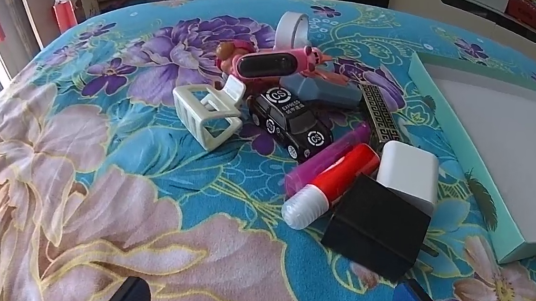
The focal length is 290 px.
what sideways direction should the black charger located at (375, 227) move in to be centred in the image horizontally?

Left.

Moving the black charger located at (375, 227) horizontally to reach the black toy car: right or left?

Left.

The shallow teal tray located at (454, 129) is where the red tube has to end up. Which way does it move, left or right?

Right.

